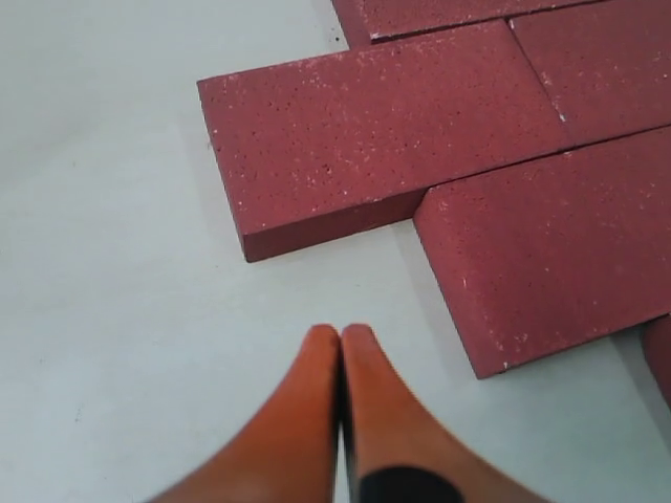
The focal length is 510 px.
The spot at pixel x=374, y=44 is at a depth of 392 mm.
The spot at pixel x=161, y=265 has a depth from the camera of 352 mm.
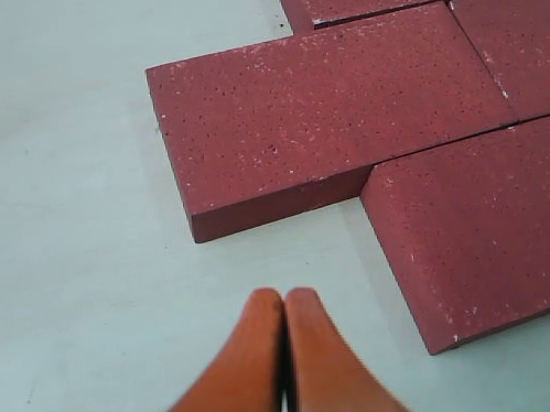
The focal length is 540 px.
The spot at pixel x=190, y=83 is at a depth of 380 mm.
The spot at pixel x=491, y=94 has a depth from the camera of 392 mm.
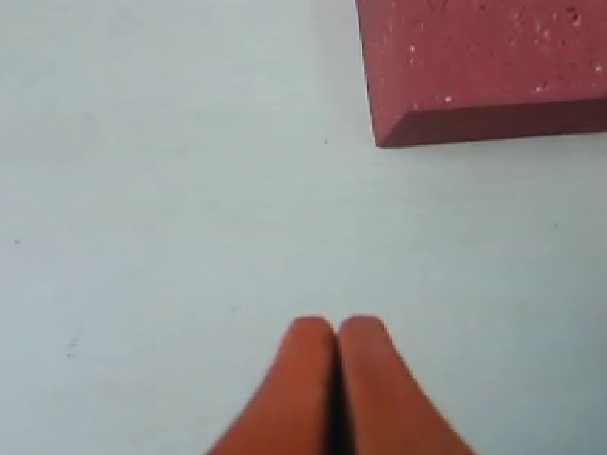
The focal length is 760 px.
The spot at pixel x=373, y=45 is at a depth of 287 mm.
The spot at pixel x=17, y=166 has a depth from the camera of 281 mm.
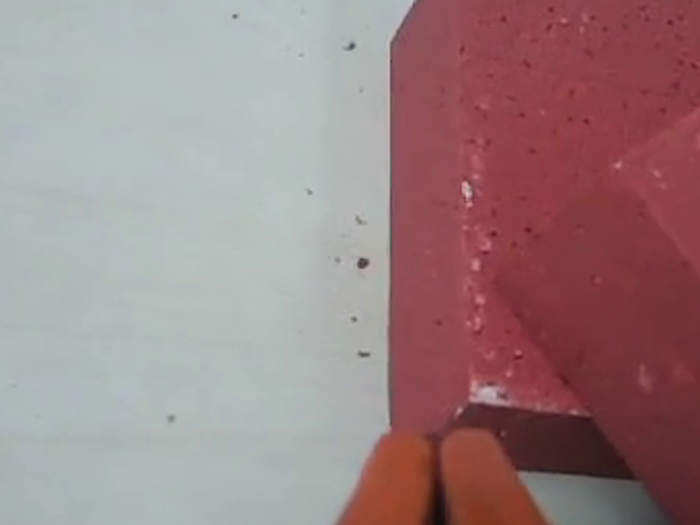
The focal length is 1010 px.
The spot at pixel x=278, y=119 is at a depth of 261 mm.
The spot at pixel x=337, y=433 has a depth from the camera of 235 mm.
